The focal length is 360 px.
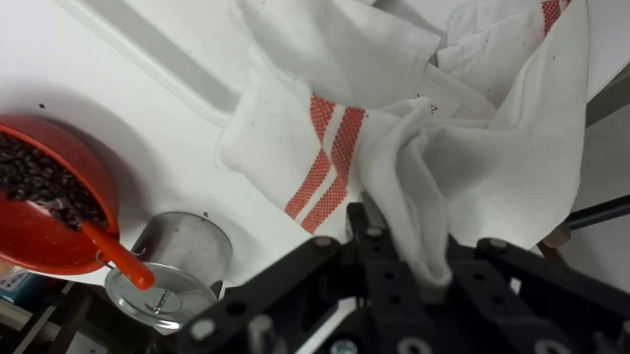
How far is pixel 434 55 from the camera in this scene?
22.2cm

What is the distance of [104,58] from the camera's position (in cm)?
26.3

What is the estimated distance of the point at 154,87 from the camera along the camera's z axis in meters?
0.272

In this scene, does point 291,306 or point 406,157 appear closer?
point 291,306

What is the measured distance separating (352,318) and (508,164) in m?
0.116

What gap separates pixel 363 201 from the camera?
0.151 m

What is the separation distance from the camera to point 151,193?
0.337m

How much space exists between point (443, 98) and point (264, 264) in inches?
9.81

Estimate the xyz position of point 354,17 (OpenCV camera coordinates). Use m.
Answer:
(0.022, -0.093, 0.208)

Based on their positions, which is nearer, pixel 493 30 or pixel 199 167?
pixel 493 30

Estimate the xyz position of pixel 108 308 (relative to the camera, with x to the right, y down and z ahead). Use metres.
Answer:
(-0.576, 0.361, 1.004)

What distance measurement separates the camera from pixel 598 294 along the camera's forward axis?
10.0cm

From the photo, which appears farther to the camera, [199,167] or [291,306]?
[199,167]

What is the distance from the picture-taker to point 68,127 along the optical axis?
0.302 meters

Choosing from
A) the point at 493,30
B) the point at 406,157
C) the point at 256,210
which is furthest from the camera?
the point at 256,210

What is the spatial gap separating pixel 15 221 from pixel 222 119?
242 millimetres

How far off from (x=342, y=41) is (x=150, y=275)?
20.4 centimetres

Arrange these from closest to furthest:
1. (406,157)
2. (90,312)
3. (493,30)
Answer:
(406,157) < (493,30) < (90,312)

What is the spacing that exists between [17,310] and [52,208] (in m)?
1.035

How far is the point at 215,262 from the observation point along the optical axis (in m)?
0.323

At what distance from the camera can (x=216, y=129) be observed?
28.7 cm

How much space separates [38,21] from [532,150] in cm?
32.0

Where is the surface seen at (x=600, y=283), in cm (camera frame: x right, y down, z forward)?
(8.3, 3.1, 10.5)
